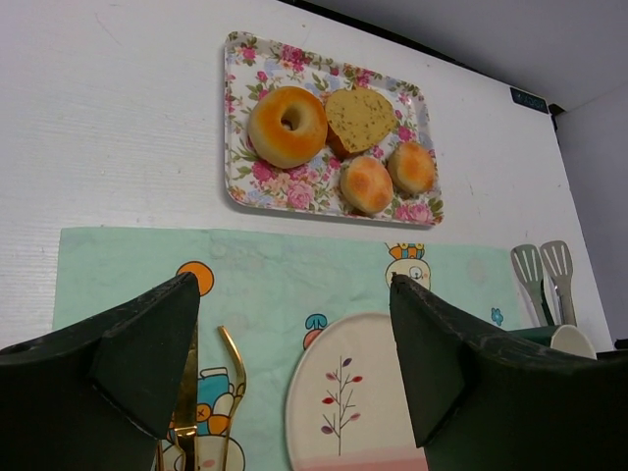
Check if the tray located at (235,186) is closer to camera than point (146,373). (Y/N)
N.
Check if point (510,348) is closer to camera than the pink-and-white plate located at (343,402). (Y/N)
Y.
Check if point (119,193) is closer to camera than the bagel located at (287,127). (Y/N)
Y.
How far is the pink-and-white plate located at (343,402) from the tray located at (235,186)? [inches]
They're about 9.7 in apart.
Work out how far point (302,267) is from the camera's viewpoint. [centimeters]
Its depth is about 41.0 cm.
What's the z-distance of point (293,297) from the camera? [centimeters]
Roughly 39.7 cm.
